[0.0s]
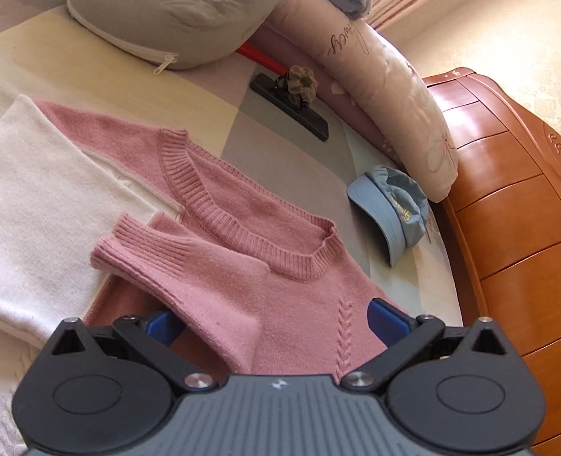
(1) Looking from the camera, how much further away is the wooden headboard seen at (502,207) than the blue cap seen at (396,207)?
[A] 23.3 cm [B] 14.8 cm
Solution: A
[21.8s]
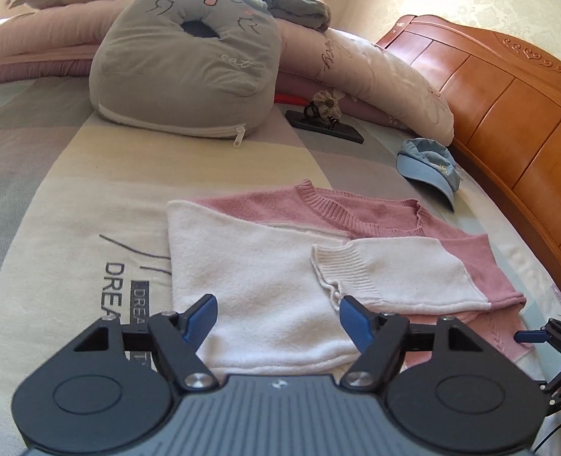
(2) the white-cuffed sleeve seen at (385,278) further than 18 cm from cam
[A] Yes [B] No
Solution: A
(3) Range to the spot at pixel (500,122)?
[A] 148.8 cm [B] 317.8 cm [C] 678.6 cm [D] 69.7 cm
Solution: D
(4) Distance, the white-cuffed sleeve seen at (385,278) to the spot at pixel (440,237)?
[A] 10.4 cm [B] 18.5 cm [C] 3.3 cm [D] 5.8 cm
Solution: B
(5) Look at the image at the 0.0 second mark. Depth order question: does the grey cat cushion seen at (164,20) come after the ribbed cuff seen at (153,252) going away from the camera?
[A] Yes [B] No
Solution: A
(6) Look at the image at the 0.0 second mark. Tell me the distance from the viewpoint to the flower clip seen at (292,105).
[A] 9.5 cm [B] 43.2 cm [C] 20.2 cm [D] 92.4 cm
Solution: B
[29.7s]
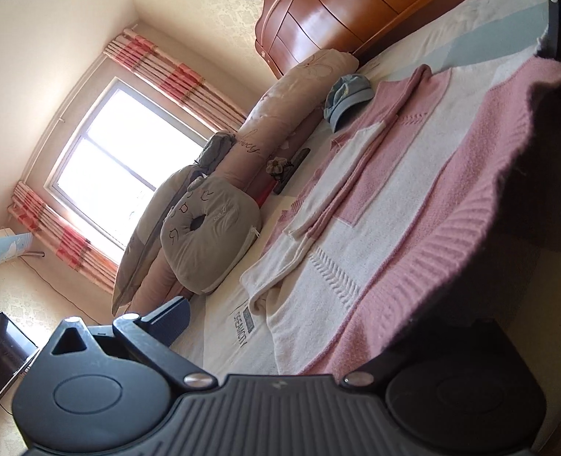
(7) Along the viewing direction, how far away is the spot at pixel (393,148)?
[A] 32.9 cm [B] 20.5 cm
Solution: A
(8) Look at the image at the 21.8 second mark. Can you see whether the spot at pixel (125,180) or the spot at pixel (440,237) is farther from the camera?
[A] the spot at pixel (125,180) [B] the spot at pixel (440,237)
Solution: B
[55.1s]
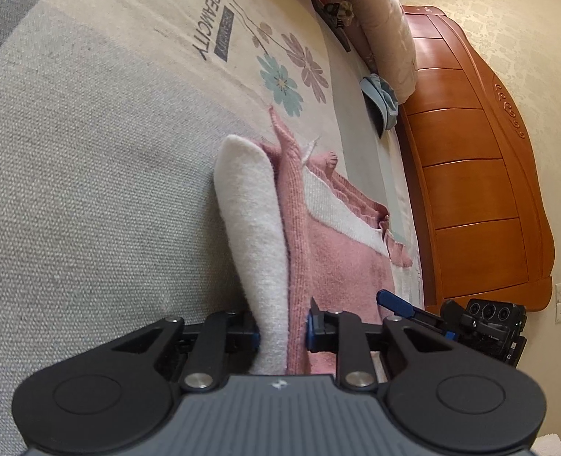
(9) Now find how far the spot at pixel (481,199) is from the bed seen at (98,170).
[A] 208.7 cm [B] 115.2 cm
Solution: B
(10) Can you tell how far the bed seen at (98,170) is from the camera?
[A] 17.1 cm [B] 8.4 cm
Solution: B
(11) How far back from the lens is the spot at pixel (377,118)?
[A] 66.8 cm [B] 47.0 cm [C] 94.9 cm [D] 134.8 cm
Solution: A
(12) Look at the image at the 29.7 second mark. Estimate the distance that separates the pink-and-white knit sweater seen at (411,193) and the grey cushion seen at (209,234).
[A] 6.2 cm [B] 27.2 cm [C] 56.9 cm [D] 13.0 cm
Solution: C
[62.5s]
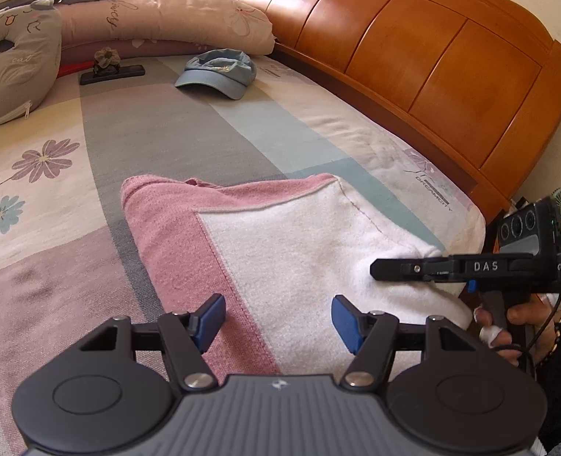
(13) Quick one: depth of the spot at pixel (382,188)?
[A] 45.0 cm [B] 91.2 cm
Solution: A
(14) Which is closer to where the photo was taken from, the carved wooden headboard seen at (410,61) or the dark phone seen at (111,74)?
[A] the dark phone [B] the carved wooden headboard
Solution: A
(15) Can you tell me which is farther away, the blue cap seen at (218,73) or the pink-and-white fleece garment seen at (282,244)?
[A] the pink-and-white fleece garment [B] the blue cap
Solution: B
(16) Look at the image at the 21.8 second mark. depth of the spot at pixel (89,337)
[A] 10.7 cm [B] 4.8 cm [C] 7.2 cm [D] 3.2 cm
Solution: C
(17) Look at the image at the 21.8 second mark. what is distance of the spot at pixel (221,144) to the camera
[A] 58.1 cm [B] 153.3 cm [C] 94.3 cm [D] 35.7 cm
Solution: D
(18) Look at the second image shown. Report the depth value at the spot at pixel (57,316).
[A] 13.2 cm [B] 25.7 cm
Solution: A
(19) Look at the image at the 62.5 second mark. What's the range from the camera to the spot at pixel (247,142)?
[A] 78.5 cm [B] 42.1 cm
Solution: B
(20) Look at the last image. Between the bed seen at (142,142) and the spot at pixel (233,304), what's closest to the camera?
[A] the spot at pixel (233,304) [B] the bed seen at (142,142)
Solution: A
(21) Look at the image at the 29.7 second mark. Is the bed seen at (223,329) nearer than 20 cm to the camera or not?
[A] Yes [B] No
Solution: B
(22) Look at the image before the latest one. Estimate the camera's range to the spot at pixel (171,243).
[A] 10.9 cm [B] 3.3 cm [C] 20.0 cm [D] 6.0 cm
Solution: A
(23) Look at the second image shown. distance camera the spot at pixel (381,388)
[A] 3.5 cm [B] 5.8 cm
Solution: B
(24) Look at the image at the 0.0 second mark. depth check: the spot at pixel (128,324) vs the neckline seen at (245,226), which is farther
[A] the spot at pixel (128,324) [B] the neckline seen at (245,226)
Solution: B
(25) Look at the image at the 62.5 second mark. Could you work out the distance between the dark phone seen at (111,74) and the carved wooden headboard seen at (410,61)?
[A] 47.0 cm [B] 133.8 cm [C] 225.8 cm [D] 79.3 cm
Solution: D
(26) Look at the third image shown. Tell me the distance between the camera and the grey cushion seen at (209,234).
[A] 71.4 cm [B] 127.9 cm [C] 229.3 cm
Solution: A
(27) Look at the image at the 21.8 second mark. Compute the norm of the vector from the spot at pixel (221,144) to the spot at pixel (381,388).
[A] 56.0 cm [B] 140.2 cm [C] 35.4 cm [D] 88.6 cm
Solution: C
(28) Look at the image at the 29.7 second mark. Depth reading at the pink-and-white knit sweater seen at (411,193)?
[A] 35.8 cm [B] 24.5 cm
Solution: B
